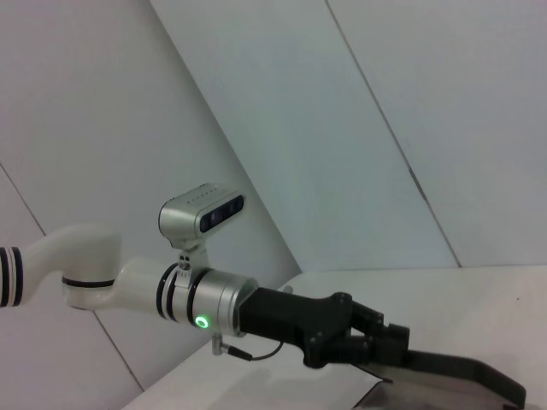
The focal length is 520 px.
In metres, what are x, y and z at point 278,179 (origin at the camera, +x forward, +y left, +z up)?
(0.900, 0.002, 0.046)

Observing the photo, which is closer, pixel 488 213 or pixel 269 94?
pixel 488 213

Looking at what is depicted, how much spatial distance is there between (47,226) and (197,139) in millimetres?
292

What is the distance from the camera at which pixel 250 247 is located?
38.60 inches

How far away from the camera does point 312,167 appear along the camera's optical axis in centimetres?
81.6

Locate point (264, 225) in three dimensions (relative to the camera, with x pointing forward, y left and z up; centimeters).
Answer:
(99.6, 2.9, -3.6)

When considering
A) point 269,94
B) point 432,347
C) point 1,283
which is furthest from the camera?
point 269,94

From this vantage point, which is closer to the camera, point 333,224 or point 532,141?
point 532,141

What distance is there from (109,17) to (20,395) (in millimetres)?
621

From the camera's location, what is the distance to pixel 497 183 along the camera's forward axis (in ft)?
1.958

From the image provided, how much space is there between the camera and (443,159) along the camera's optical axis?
632 mm

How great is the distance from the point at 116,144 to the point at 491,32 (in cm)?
60.7

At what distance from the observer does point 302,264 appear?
3.207ft

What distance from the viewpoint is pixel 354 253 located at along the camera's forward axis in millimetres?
849

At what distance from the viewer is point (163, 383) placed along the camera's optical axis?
0.801m

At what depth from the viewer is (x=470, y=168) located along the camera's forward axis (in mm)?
613

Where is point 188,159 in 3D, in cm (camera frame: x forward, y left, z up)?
(93.5, 16.4, 8.5)

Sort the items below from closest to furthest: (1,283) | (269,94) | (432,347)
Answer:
(1,283) < (432,347) < (269,94)

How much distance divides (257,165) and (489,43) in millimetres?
476

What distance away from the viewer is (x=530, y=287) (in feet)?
1.900

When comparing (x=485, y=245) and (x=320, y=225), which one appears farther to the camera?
(x=320, y=225)

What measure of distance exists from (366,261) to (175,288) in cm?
43.0

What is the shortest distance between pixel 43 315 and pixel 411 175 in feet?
1.954
